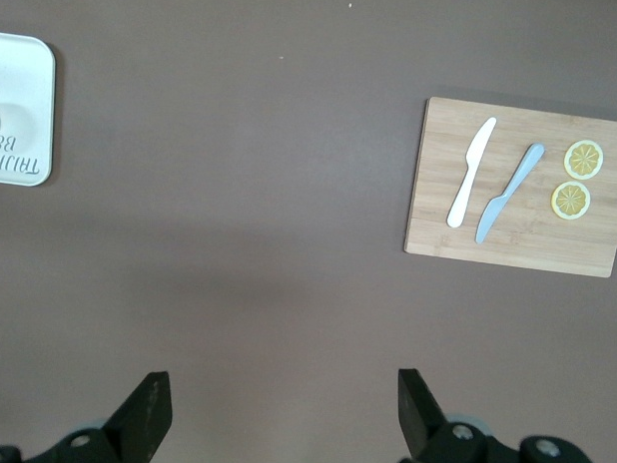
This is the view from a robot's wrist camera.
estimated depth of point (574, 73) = 58.0 centimetres.
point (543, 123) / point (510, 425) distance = 49.7 centimetres.
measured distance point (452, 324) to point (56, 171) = 67.7 centimetres.
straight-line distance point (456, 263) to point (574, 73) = 33.7 centimetres.
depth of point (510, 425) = 64.4 centimetres.
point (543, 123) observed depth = 57.8 centimetres.
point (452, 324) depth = 62.5 centimetres.
